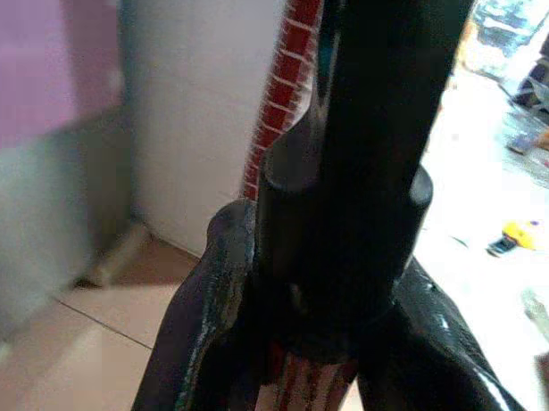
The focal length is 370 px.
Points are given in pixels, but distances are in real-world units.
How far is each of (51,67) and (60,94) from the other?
45 millimetres

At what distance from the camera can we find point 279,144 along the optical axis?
62 millimetres

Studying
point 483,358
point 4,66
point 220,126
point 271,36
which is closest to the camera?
point 483,358

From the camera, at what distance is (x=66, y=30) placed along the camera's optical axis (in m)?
0.536

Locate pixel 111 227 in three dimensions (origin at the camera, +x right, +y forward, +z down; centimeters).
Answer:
(-38.9, 86.3, 5.3)

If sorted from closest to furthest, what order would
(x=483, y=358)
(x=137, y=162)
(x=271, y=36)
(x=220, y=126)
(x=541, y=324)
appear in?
(x=483, y=358) → (x=271, y=36) → (x=220, y=126) → (x=137, y=162) → (x=541, y=324)

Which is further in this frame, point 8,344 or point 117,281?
point 117,281

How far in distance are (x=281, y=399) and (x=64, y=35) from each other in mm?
627

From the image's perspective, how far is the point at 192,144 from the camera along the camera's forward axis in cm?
83.9

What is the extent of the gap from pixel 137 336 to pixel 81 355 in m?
0.112

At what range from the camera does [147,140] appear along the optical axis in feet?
2.878

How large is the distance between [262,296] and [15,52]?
1.880 feet

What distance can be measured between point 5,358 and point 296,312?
2.978ft

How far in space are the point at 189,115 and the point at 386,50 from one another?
2.636ft

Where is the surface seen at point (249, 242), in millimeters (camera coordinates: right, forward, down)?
(-5, 72, 7)

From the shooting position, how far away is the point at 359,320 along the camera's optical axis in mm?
61

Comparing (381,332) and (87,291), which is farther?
(87,291)

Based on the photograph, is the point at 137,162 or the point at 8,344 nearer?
the point at 8,344

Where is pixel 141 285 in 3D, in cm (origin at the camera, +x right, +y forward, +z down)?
(-33.1, 90.4, 19.9)

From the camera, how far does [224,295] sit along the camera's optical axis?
0.060 m

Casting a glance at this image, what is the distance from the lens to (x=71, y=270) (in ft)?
2.569

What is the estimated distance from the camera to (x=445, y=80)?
0.052 meters

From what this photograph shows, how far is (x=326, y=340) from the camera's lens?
6.2 centimetres
